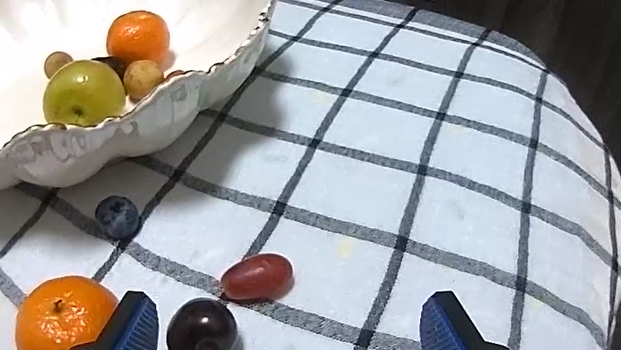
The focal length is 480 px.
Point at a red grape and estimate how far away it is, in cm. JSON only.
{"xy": [258, 277], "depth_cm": 19.2}
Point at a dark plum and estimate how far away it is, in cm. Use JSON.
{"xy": [202, 334], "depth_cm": 16.4}
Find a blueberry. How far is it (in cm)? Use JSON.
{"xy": [118, 217], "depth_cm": 21.5}
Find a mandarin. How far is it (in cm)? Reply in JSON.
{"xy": [64, 323], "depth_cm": 15.1}
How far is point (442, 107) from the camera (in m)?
0.294
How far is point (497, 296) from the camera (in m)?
0.192
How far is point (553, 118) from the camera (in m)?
0.283
